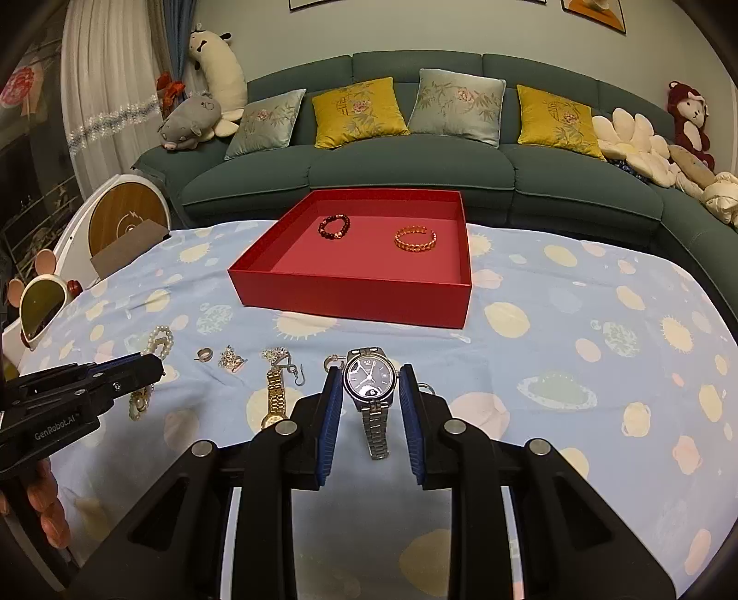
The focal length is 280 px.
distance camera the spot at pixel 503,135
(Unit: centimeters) Around 102.1 cm.
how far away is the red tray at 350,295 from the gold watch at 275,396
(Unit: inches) Around 4.3 in.
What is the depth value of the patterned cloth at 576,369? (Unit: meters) Around 0.193 m.
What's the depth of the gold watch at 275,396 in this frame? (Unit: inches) Around 8.2 in.
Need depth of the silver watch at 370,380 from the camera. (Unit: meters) Around 0.121 m.
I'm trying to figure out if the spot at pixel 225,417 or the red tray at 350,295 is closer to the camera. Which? The spot at pixel 225,417.
